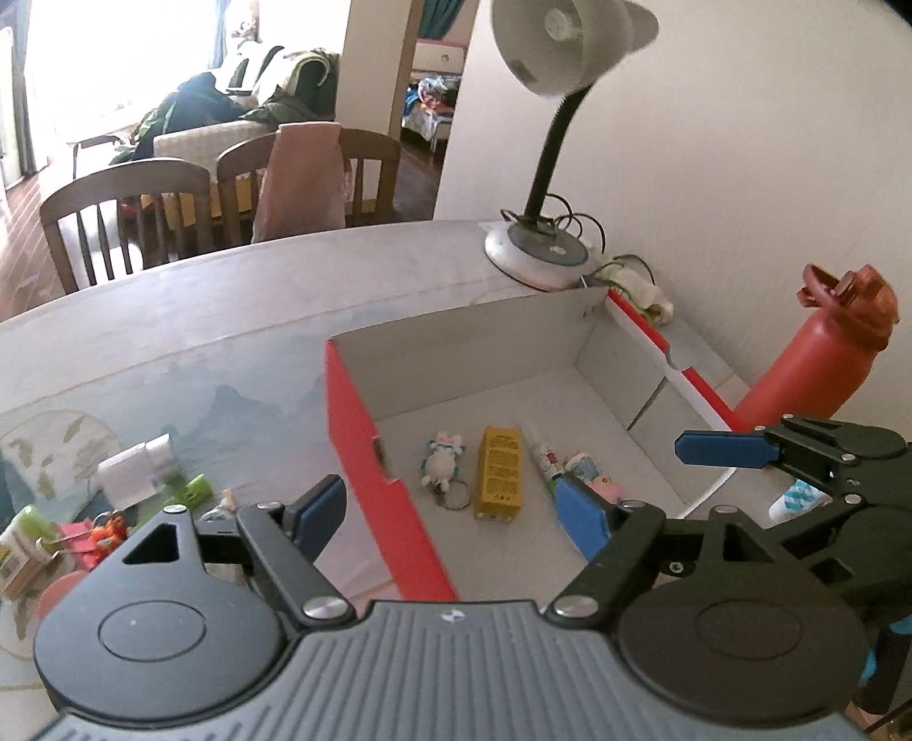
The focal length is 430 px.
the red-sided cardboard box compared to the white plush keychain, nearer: the red-sided cardboard box
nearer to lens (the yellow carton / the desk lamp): the yellow carton
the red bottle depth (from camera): 326 mm
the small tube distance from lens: 350 mm
